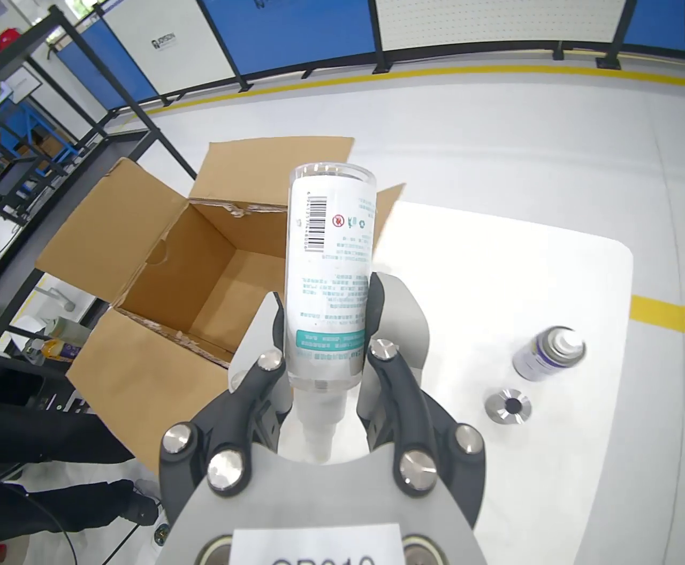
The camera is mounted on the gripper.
Quick one: the small spray can near x=557, y=348 or the box near x=186, y=271, which is farther out from the camera? Tell me briefly. I'd go with the box.
How wide does the hand have to open to take the small spray can near x=557, y=348 in centimeters? Tell me briefly. My estimate is 4.1 cm.
